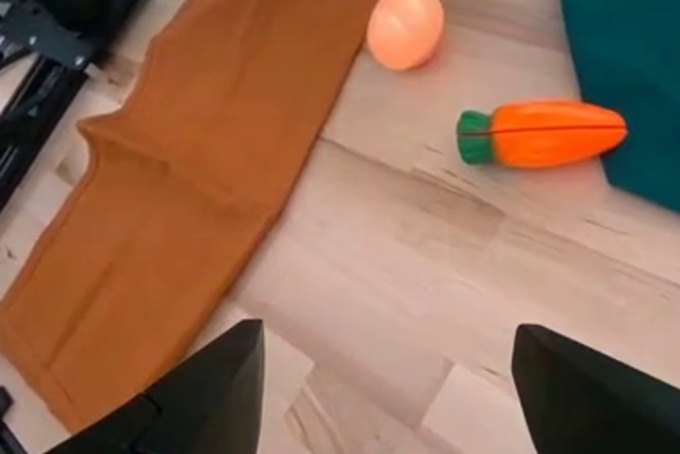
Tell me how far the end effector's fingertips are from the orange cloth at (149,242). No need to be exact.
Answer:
0.40m.
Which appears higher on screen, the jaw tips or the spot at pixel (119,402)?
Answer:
The jaw tips.
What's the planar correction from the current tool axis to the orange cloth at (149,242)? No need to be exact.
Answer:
Left 0.16m; down 0.10m.
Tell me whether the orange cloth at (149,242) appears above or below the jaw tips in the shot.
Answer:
Above.
